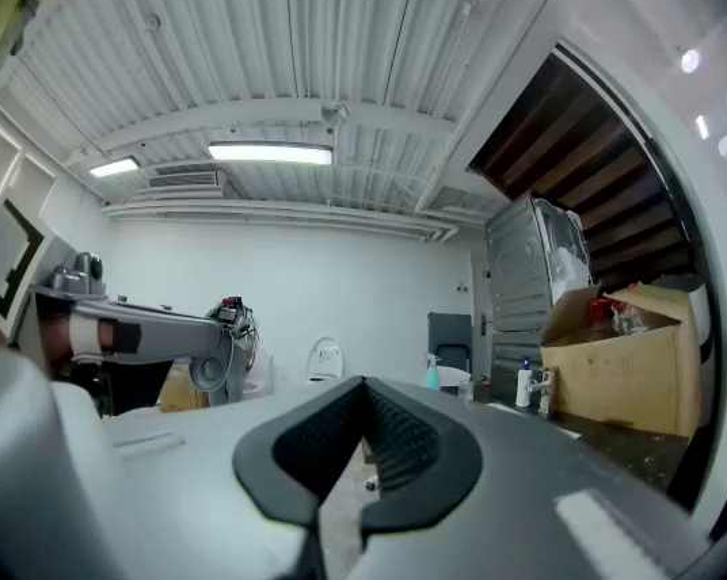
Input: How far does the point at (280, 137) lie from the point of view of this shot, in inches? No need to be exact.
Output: 65 inches
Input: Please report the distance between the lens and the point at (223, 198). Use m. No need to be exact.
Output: 2.27 metres
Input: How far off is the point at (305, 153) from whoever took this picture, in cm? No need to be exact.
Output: 150 centimetres
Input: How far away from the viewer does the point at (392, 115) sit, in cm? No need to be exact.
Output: 133 centimetres
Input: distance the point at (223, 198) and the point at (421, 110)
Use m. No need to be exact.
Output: 2.56 metres
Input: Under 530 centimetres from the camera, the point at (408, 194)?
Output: yes
